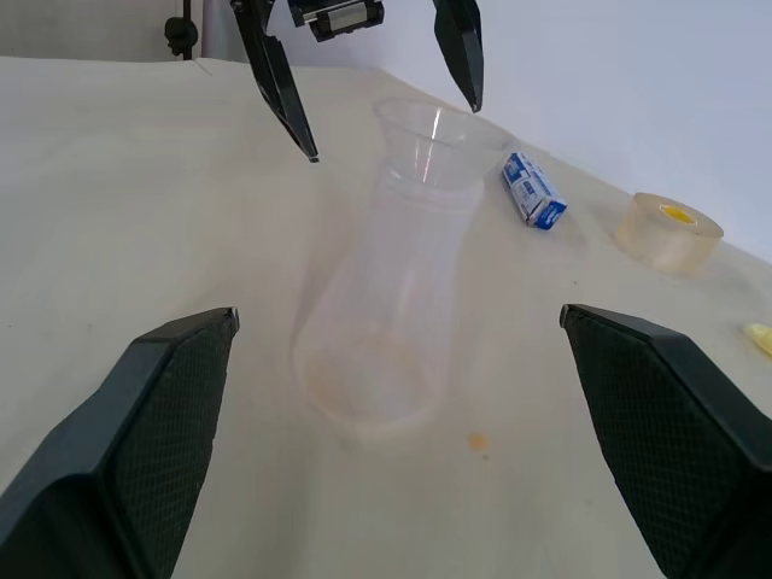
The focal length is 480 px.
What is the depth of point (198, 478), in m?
0.078
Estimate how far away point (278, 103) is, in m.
0.209
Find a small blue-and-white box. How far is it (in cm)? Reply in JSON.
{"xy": [539, 202], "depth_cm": 48.4}
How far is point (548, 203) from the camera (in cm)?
48.1
